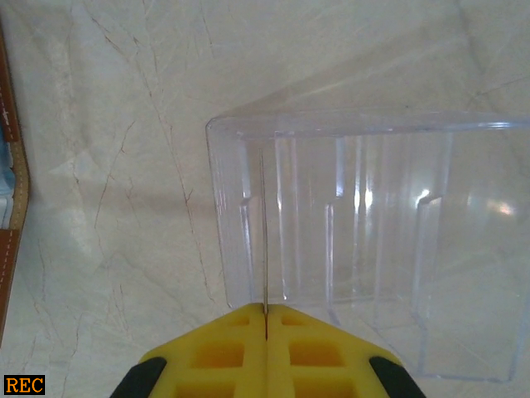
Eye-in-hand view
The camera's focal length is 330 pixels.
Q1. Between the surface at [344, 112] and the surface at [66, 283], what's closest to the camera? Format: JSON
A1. {"estimate": "surface at [344, 112]"}

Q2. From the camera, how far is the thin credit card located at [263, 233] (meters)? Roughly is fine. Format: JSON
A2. {"estimate_m": 0.17}

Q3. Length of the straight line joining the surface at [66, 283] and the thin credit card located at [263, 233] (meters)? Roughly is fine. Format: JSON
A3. {"estimate_m": 0.11}

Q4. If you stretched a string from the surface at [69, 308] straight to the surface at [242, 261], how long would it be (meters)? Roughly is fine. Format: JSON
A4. {"estimate_m": 0.10}

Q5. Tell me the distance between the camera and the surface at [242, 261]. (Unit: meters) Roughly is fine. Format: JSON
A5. {"estimate_m": 0.18}

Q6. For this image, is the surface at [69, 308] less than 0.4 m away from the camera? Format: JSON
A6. {"estimate": true}

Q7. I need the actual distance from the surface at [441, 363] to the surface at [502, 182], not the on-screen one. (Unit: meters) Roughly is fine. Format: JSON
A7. {"estimate_m": 0.12}

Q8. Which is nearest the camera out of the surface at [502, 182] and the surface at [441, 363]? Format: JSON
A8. {"estimate": "surface at [502, 182]"}

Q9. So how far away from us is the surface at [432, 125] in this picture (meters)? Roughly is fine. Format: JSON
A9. {"estimate_m": 0.16}

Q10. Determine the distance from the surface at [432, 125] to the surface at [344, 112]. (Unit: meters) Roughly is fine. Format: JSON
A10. {"estimate_m": 0.04}

